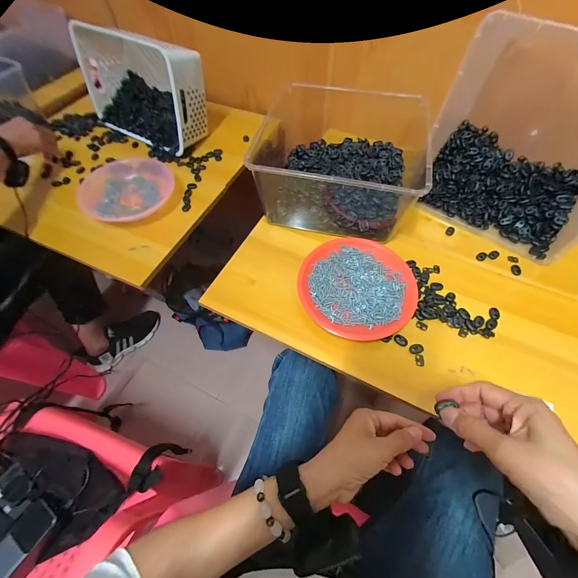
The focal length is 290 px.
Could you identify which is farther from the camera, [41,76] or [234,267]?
[41,76]

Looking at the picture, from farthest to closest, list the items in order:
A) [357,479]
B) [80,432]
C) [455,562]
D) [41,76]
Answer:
[41,76] > [80,432] > [455,562] > [357,479]

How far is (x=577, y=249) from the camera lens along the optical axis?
52.7 cm

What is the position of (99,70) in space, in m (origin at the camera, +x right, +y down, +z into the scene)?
(-0.463, -0.533, 0.708)

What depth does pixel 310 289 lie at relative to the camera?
1.604 ft

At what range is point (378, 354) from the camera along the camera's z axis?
1.474ft

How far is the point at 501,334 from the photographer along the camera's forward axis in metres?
0.460

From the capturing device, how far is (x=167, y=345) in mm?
976

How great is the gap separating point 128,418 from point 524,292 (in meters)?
1.002

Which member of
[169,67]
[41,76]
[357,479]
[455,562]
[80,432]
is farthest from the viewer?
[41,76]

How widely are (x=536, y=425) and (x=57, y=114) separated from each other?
109.5 centimetres

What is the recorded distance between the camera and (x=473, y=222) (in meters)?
0.571

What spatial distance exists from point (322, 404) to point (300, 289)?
19.7cm

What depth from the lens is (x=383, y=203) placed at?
0.556m

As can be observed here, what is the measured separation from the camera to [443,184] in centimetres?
58.8

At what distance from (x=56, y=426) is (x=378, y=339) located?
69.0cm

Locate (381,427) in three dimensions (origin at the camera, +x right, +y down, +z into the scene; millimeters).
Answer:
(105, 157, 324)

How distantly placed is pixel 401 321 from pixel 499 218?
1.072ft

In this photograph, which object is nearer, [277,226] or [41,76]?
[277,226]

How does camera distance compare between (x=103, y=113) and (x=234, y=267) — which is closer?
(x=234, y=267)

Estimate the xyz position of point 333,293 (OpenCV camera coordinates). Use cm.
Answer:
(7.6, 0.8, 49.4)

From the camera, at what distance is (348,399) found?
83.1cm

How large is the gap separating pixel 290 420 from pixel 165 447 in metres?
0.298
